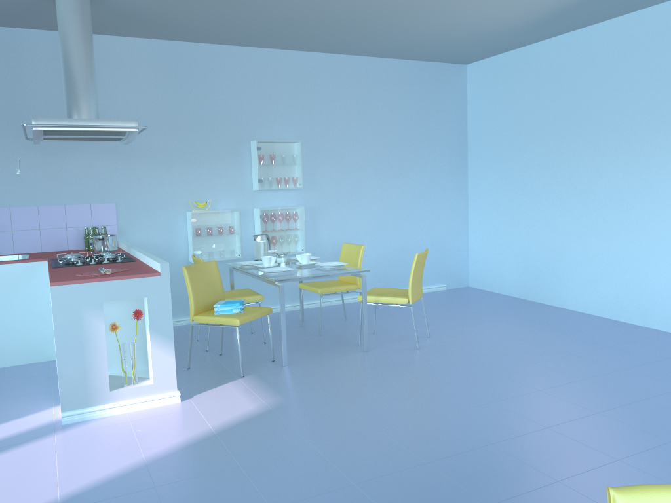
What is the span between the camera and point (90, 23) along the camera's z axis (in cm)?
378

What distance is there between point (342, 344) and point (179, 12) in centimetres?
274

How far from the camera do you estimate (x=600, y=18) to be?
15.7ft

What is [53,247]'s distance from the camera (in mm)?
4723

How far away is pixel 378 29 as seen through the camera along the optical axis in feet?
16.1

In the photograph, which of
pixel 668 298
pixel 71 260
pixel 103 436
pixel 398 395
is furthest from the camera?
pixel 668 298

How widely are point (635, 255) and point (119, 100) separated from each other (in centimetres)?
442

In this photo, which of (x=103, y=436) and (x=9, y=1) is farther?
(x=9, y=1)

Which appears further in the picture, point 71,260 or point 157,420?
point 71,260

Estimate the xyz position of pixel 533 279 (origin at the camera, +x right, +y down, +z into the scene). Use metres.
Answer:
(1.96, 0.28, 5.76)

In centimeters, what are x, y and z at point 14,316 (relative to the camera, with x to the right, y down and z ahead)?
(-228, 46, 412)

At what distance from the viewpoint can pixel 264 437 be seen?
9.18ft

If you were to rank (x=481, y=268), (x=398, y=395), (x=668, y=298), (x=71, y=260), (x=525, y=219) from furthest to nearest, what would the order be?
(x=481, y=268)
(x=525, y=219)
(x=668, y=298)
(x=71, y=260)
(x=398, y=395)

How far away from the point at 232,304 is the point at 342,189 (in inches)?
93.4

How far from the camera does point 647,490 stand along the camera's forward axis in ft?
2.96

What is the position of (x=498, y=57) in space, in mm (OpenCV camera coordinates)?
(1689, -2001, 6005)

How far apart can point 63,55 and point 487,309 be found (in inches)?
159

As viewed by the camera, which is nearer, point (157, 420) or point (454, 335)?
point (157, 420)

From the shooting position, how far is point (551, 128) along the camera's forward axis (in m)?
5.38

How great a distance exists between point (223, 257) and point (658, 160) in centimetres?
363

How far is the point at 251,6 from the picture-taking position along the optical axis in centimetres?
418

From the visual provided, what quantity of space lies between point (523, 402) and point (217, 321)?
1920 millimetres

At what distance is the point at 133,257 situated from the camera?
4080 millimetres
